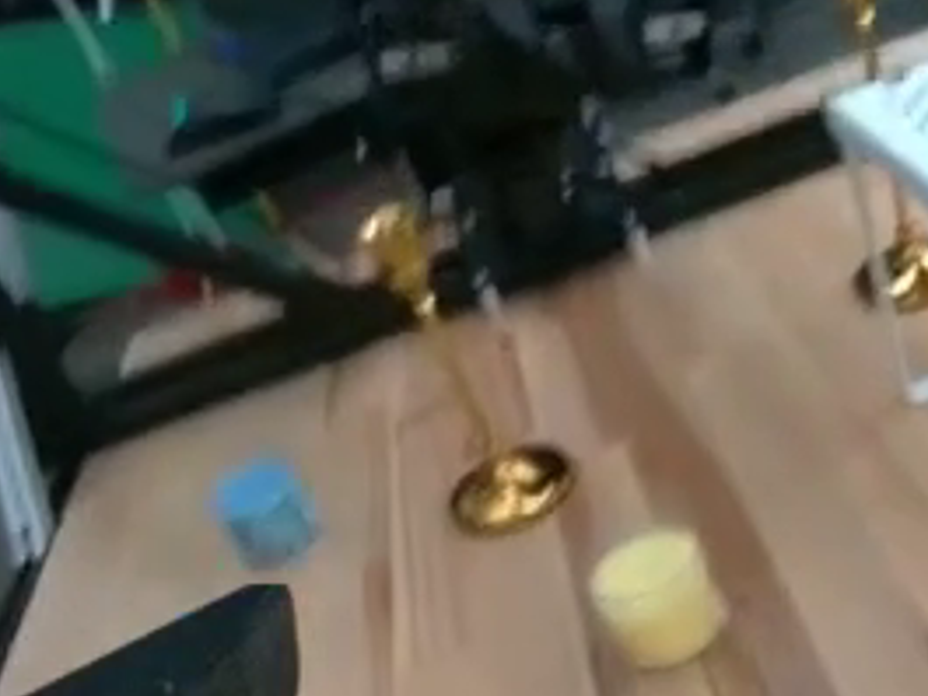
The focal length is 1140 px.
real distance the yellow candle at (660, 606) to the brass candle stick holder at (919, 271)	11.4 inches
width of the yellow candle in scene	1.7 inches
deeper of the yellow candle and the brass candle stick holder at (919, 271)	The brass candle stick holder
